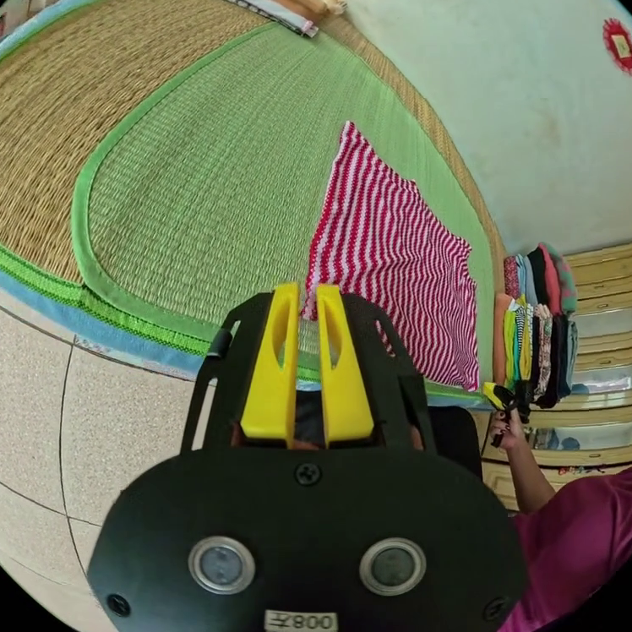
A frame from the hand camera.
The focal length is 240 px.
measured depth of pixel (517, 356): 96.0 centimeters
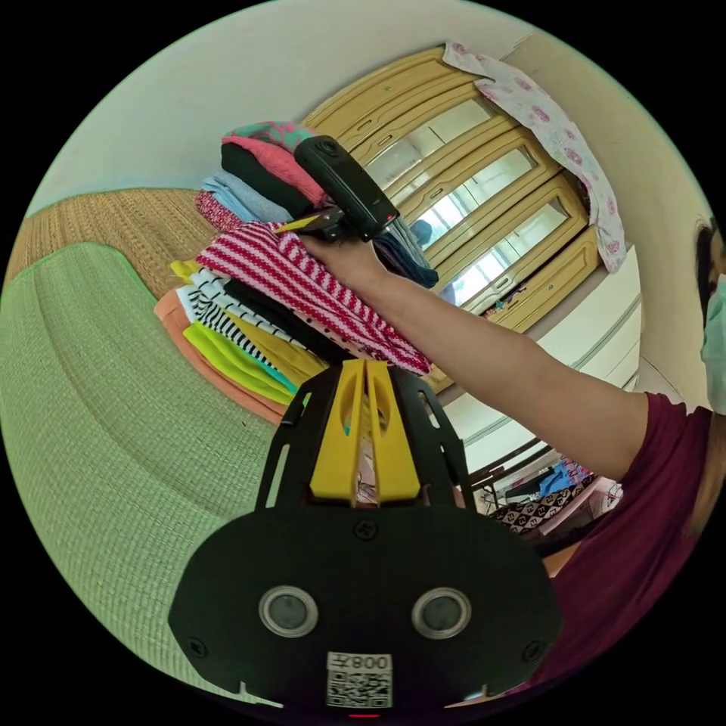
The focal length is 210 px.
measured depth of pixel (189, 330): 25.6 centimeters
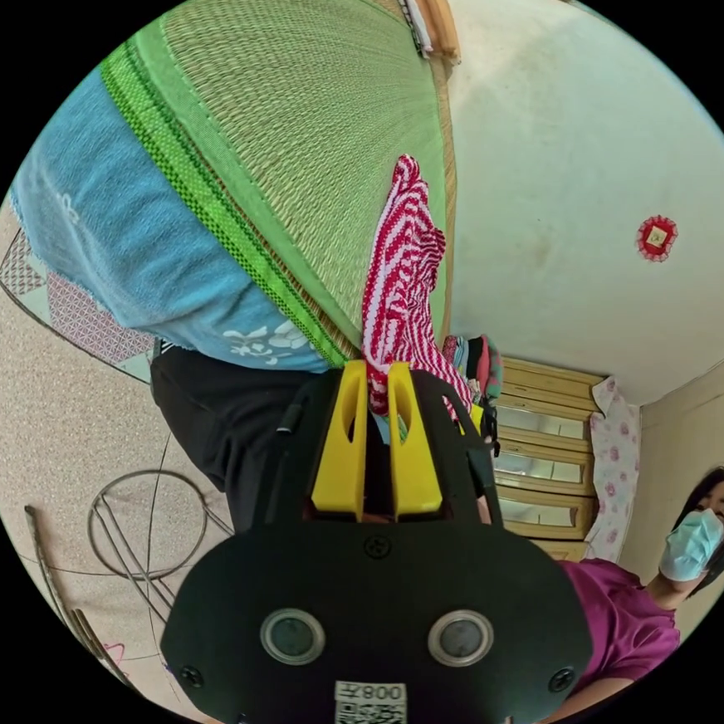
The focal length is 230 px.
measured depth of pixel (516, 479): 183.6 centimeters
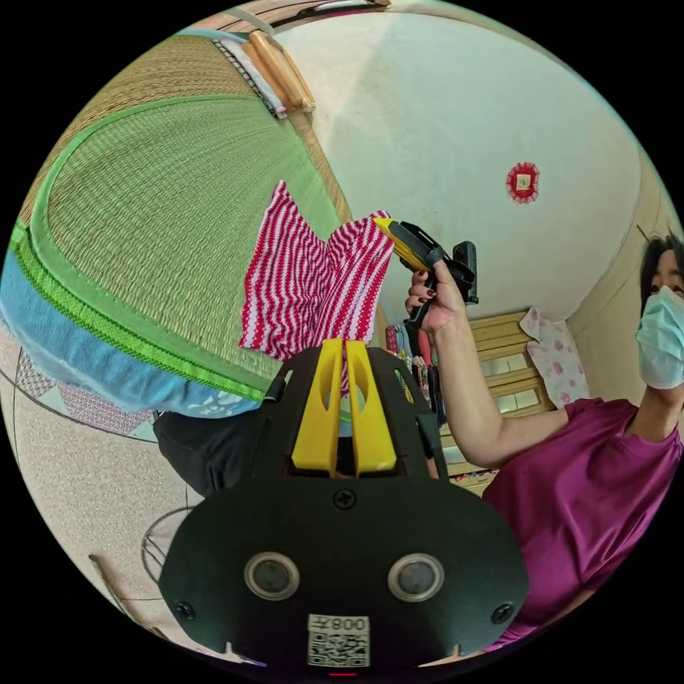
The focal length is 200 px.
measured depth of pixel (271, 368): 29.4 centimeters
